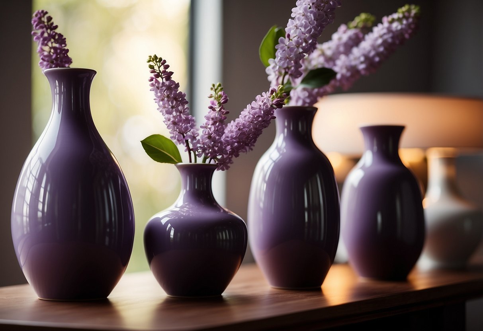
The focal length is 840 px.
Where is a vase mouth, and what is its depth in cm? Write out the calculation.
Location: (70, 70)
Opposite edges: (43, 70), (96, 71)
Size in the image = sqrt((96 - 43)^2 + (71 - 70)^2) = 53 px
Real size: about 6.2 cm
Distance = focal length * real size / size in the image = 840 * 6.2 / 53 = 98.3 cm
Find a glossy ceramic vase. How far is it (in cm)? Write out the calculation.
Location: (71, 201)
Opposite edges: (69, 68), (73, 299)
Size in the image = sqrt((73 - 69)^2 + (299 - 68)^2) = 231 px
Real size: about 26.2 cm
Distance = focal length * real size / size in the image = 840 * 26.2 / 231 = 95.3 cm
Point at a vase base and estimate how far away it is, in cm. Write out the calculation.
Location: (74, 299)
Opposite edges: (39, 299), (106, 299)
Size in the image = 106 - 39 = 67 px
Real size: about 7.9 cm
Distance = focal length * real size / size in the image = 840 * 7.9 / 67 = 99.0 cm
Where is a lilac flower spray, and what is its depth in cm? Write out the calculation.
Location: (330, 56)
Opposite edges: (290, 104), (366, 12)
Size in the image = sqrt((366 - 290)^2 + (104 - 12)^2) = 119 px
Real size: about 17.9 cm
Distance = focal length * real size / size in the image = 840 * 17.9 / 119 = 126.4 cm
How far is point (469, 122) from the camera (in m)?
1.551
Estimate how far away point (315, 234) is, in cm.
105.6
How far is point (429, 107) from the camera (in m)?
1.548
